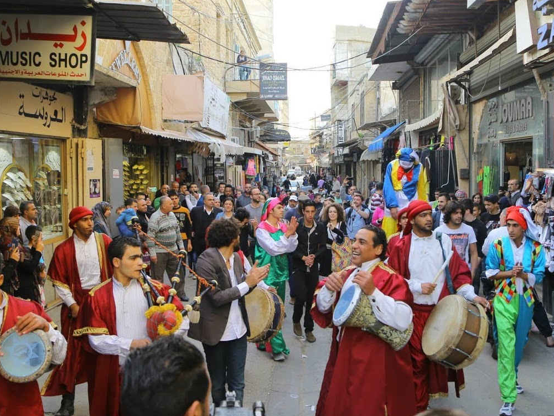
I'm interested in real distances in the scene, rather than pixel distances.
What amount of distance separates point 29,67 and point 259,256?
3500 mm

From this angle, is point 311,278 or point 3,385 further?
point 311,278

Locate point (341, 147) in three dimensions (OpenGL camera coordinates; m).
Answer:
(4.61, 4.35, -42.65)

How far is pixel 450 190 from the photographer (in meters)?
14.4

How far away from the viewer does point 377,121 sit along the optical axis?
29751mm

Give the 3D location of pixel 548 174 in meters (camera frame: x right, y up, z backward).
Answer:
(3.55, 0.44, -7.66)

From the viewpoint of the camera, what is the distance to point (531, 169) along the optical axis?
36.0 feet

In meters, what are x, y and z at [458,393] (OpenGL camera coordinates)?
(1.53, -1.56, -4.97)

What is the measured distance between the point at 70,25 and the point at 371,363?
522cm

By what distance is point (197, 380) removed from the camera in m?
1.99

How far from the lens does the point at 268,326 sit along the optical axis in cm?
501

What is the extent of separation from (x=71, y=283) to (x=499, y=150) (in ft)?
32.4

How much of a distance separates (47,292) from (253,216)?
4067 mm

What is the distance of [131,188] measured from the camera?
54.2 feet

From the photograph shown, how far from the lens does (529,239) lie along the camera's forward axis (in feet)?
19.1

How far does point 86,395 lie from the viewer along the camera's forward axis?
20.2 feet

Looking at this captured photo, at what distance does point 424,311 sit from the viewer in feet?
15.5

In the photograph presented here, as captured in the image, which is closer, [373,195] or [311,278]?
[311,278]

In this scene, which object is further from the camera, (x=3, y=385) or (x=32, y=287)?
(x=32, y=287)

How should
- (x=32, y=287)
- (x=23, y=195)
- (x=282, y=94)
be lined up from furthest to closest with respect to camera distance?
(x=282, y=94) > (x=23, y=195) > (x=32, y=287)

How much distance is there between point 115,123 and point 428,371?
29.9ft

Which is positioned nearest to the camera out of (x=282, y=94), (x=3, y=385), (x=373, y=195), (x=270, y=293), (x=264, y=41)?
(x=3, y=385)

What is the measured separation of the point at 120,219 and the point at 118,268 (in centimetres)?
550
